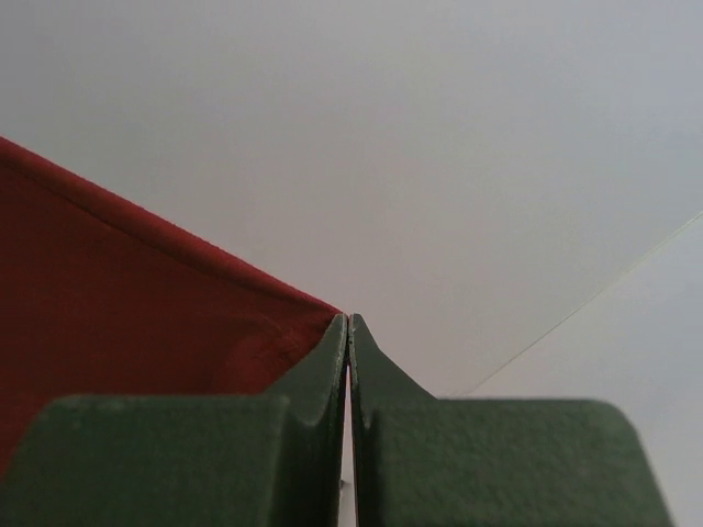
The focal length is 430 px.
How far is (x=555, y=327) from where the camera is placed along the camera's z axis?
18.94 inches

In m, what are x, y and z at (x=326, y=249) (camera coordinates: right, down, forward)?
(-0.027, -0.020, 0.465)

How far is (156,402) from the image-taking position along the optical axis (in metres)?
0.034

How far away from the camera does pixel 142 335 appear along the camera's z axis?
16.6cm

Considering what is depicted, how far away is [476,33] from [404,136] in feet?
0.318

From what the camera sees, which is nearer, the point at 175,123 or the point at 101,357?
the point at 101,357

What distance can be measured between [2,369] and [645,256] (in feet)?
1.620

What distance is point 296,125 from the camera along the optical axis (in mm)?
392

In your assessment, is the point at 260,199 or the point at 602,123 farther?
the point at 260,199

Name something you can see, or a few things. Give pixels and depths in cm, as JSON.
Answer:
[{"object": "cloth", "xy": [132, 296], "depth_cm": 16.4}]

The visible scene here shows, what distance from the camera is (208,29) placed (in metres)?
0.354

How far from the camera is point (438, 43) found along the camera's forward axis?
13.29 inches

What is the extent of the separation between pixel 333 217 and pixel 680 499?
356 millimetres

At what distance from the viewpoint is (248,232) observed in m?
0.466

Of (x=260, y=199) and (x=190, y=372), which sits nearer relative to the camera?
(x=190, y=372)

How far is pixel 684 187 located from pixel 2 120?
64.9 centimetres

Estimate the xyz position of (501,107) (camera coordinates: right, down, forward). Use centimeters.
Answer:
(12.5, -13.5, 35.7)

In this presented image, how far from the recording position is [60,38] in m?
0.378
